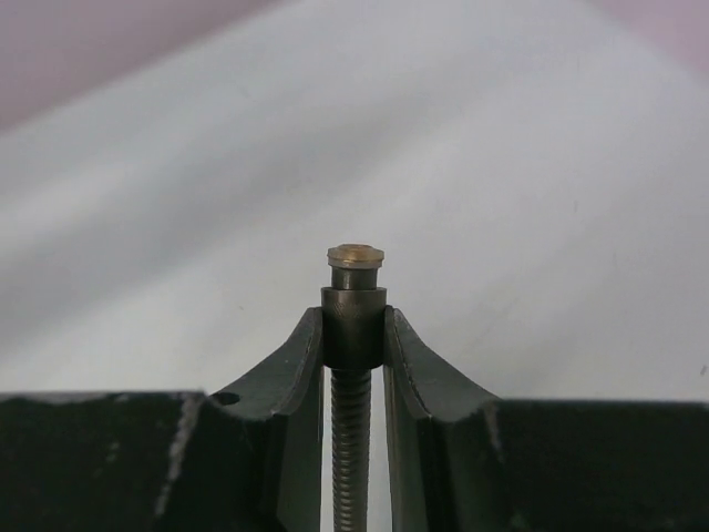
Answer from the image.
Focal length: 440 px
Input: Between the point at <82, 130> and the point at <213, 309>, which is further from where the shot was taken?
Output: the point at <82, 130>
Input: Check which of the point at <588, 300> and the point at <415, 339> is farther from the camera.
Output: The point at <588, 300> is deeper.
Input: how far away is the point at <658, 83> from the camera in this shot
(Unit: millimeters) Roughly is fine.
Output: Roughly 413 mm from the viewpoint.
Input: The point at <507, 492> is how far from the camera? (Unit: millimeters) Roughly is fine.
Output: The depth is 34 mm.
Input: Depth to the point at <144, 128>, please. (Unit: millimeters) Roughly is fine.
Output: 429 mm or so.
